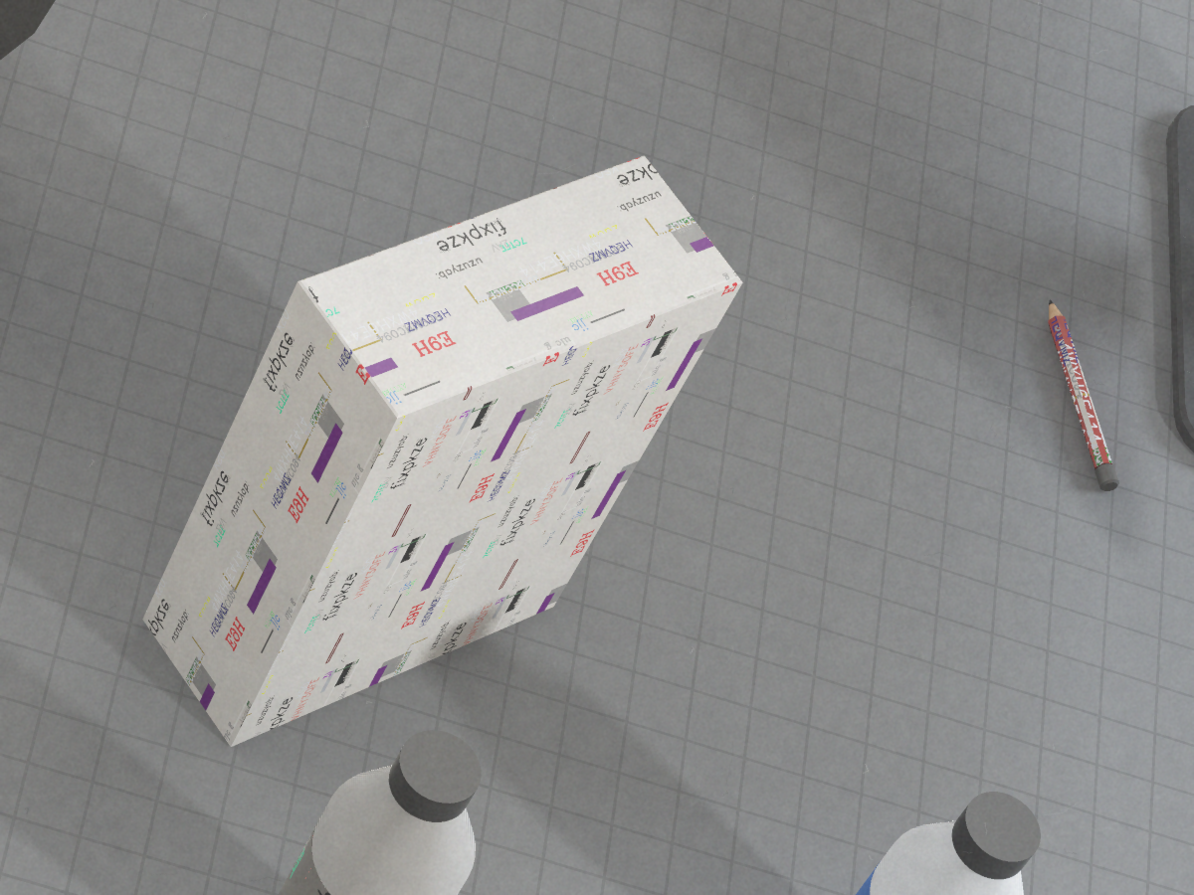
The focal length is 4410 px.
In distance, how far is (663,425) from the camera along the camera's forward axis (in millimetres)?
1883

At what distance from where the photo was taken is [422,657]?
5.772 feet

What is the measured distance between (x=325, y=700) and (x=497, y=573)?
0.084m

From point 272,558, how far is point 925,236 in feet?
1.548

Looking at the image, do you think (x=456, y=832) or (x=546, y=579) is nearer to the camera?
(x=456, y=832)

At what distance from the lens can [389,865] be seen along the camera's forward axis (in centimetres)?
155.5

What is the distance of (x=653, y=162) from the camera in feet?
6.474

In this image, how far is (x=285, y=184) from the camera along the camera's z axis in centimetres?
189.2

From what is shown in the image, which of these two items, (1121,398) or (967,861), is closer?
(967,861)

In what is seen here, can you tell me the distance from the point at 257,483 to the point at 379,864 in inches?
6.38

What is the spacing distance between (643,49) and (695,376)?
18.7 centimetres

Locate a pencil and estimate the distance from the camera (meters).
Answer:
(1082, 400), 1.964 meters

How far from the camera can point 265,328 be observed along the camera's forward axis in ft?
6.040

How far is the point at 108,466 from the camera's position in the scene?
1.771 meters

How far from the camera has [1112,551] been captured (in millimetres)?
1928

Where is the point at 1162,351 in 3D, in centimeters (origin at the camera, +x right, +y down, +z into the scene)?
(25.8, -4.4, 201.1)

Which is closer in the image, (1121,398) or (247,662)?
(247,662)

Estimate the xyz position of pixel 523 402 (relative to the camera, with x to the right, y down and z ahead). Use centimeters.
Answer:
(-2.7, -1.6, 160.6)
